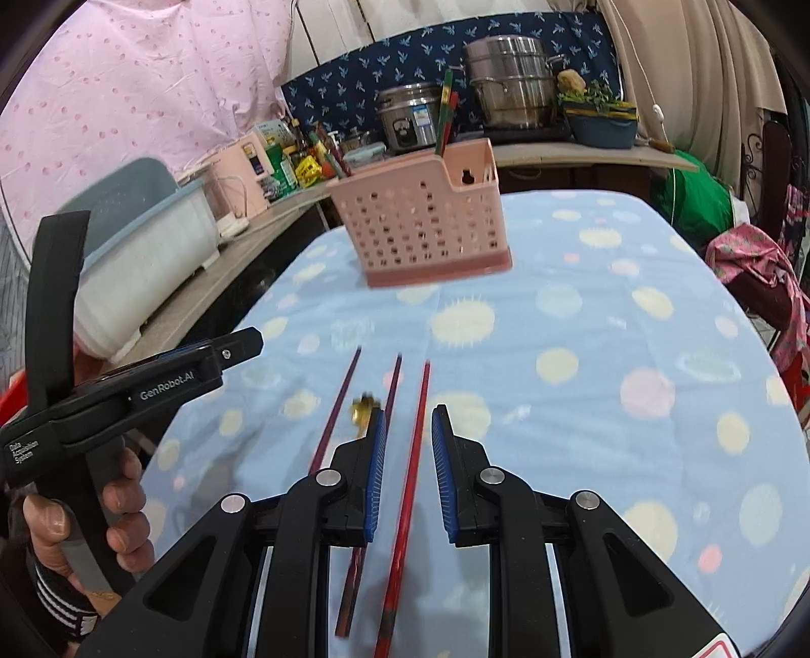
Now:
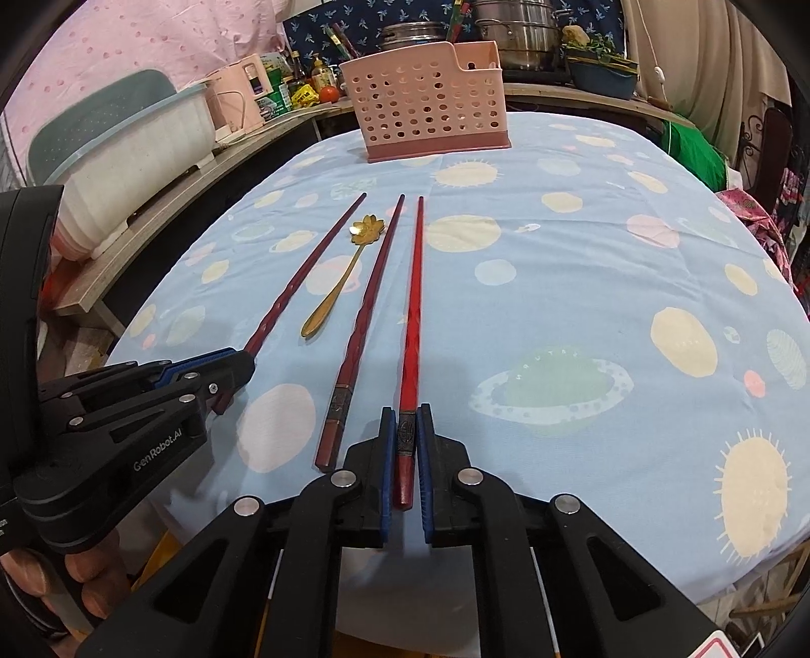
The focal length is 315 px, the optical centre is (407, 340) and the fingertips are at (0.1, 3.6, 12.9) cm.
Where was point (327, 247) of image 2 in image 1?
[332, 431]
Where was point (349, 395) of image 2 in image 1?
[355, 593]
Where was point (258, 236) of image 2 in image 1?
[266, 386]
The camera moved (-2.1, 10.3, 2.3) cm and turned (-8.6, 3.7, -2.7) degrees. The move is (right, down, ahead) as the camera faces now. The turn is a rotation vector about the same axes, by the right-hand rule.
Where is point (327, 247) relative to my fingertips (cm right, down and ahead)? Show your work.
Same point in image 1: (332, 431)
Lens distortion: small
Without the rotation = (332, 431) rotated by (8.6, -3.7, 2.7) degrees = (310, 379)
Disparity in y = 379 - 247 = 132 px
Pixels from centre = 379 - 340 = 39 px
Depth = (focal length · move down - pixels from centre · move ahead) / disparity = (315 · 10.3 - 39 · 2.3) / 132 = (3244.5 - 89.7) / 132 = 3154.8 / 132 = 23.9 cm
Right of the camera ≈ -6.4 cm
Down from the camera ≈ -7.5 cm
From the fingertips = (right, down, depth) - fingertips = (-6.4, -7.5, 23.9) - (0.1, 3.6, 12.9) = (-6.5, -11.1, 11.0) cm
Is that point where the fingertips would close? no
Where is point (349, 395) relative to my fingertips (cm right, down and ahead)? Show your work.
Same point in image 1: (355, 593)
Lens distortion: too large to triangulate
Depth ≈ 14.1 cm
Right of the camera = (x - centre x) · depth / focal length = (349 - 407) · 14.1 / 315 = -2.6 cm
Down from the camera = (y - centre y) · depth / focal length = (395 - 340) · 14.1 / 315 = 2.5 cm
From the fingertips = (right, down, depth) - fingertips = (-2.6, 2.5, 14.1) - (0.1, 3.6, 12.9) = (-2.7, -1.1, 1.2) cm
Is that point where the fingertips would close? maybe
